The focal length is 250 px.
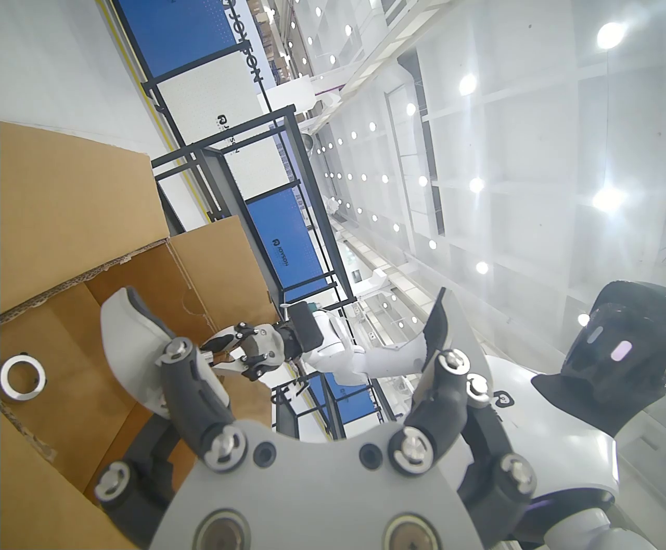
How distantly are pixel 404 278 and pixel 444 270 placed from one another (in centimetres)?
109.5

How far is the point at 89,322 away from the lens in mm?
356

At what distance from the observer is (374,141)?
6.479 meters

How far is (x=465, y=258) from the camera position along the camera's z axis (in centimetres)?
549.4

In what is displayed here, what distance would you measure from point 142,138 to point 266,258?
5.728 feet

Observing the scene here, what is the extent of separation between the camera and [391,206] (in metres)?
6.893

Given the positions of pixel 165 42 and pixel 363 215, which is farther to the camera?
pixel 363 215

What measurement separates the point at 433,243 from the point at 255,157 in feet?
16.292

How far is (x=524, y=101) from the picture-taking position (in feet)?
10.995

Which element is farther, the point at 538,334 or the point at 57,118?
the point at 538,334

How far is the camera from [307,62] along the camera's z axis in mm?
6151

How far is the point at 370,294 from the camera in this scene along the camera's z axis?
23.966ft

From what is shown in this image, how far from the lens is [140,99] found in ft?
7.157

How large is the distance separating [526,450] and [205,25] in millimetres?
3557

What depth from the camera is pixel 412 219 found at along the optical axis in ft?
20.984

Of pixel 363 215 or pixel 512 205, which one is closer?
pixel 512 205

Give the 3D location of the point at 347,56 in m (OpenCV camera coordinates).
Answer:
(0.685, -5.156, 5.520)

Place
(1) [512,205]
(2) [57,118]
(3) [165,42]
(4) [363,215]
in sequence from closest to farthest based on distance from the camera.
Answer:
(2) [57,118]
(3) [165,42]
(1) [512,205]
(4) [363,215]

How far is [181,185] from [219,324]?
96.98 inches

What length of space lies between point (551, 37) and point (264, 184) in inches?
160.70

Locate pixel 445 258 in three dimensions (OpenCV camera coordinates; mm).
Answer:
(3120, -510, 6040)

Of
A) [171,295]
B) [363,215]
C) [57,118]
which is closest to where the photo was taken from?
[171,295]

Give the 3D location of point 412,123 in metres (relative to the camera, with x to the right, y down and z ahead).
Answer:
(2.031, -3.351, 5.216)
